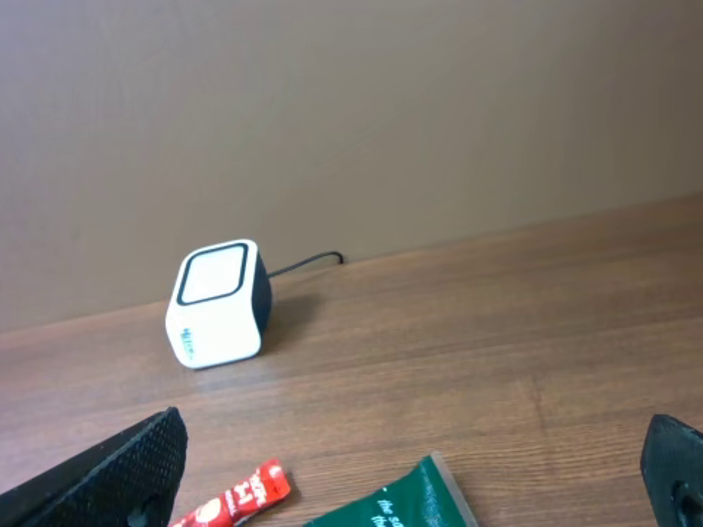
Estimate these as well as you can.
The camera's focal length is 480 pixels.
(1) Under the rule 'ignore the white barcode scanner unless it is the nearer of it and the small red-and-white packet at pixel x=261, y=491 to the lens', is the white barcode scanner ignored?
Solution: Yes.
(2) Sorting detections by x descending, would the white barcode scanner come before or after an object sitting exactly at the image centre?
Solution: After.
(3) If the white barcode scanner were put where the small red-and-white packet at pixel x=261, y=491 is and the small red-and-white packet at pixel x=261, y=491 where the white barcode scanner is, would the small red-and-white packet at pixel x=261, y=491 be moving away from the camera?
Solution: Yes.
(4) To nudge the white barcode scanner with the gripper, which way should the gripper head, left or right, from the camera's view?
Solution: Left.
